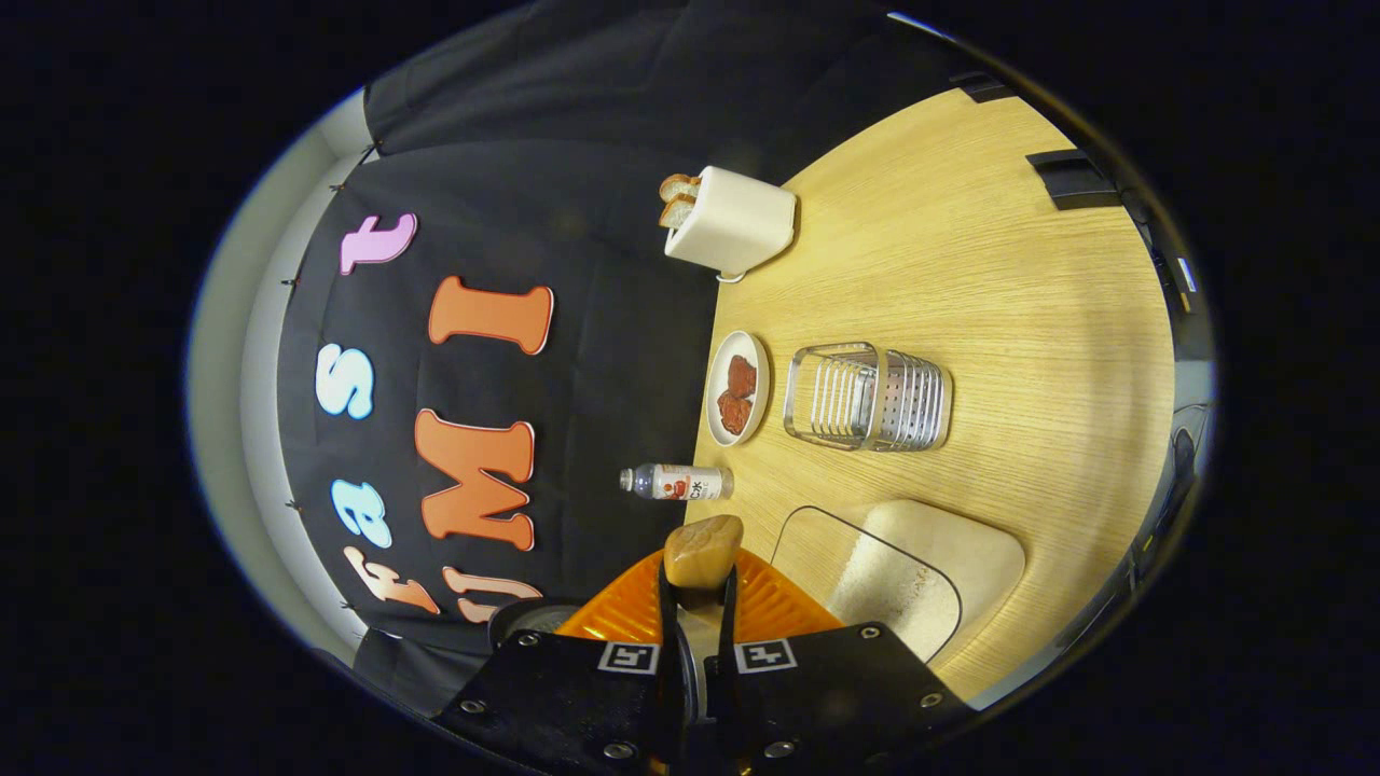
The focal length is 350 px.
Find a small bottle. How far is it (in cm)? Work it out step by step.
Location: (659, 481)
Opposite edges: (620, 481), (732, 481)
Span in pixels = 732 − 620 = 112 px
Real span ≈ 18.3 cm
Distance = focal length × real span / span in pixels = 350 × 18.3 / 112 = 57.2 cm
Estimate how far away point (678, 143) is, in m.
0.63
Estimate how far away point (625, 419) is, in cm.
75.5
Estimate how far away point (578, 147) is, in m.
0.64
